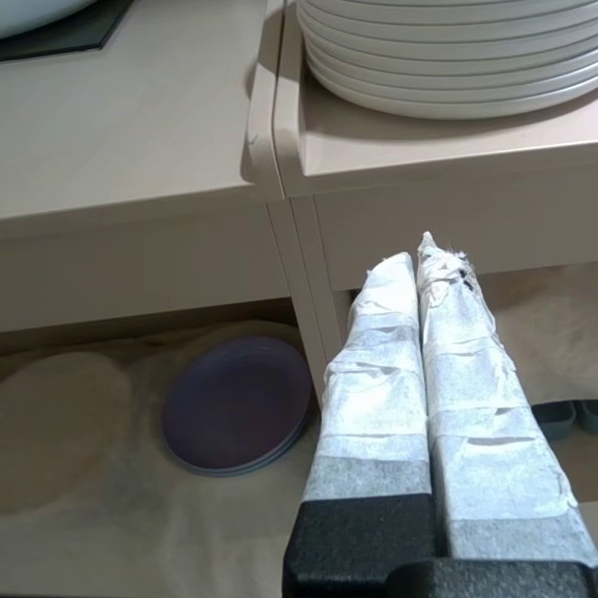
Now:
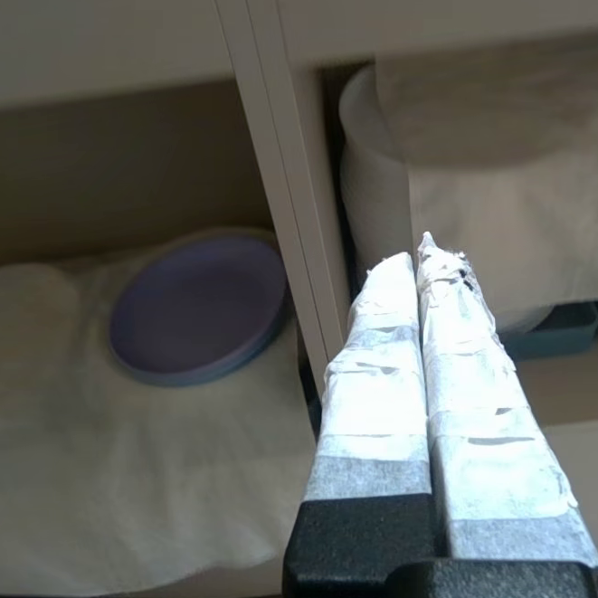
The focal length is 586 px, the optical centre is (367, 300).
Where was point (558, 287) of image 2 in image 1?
[540, 391]
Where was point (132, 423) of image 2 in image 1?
[184, 506]
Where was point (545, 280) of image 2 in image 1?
[529, 389]
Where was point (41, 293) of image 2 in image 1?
[97, 382]
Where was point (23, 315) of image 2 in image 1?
[84, 402]
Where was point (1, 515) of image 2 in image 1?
[70, 579]
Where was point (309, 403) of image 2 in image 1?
hidden
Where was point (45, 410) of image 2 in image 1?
[109, 493]
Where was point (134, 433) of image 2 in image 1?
[185, 514]
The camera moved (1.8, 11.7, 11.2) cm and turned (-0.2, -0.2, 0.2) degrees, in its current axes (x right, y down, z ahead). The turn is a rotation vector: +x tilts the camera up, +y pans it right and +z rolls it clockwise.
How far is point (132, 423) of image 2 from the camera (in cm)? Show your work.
Same point in image 1: (184, 506)
Lens distortion: small
With the camera's turn undone = (184, 506) rotated by (0.2, 0.2, -0.2) degrees = (187, 504)
Disparity in y = 504 - 423 = 81 px
Pixels from centre = 504 - 300 = 204 px
Depth = (focal length · move down - pixels from centre · move ahead) / disparity = (586 · 11.7 - 204 · 11.2) / 81 = (6856.2 - 2284.8) / 81 = 4571.4 / 81 = 56.4 cm
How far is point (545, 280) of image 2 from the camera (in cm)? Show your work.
Same point in image 1: (529, 389)
Lens distortion: small
With the camera's turn undone = (529, 389) rotated by (0.2, 0.2, -0.2) degrees = (531, 386)
Disparity in y = 386 - 280 = 106 px
Pixels from centre = 386 - 300 = 86 px
Depth = (focal length · move down - pixels from centre · move ahead) / disparity = (586 · 11.7 - 86 · 11.2) / 106 = (6856.2 - 963.2) / 106 = 5893 / 106 = 55.6 cm
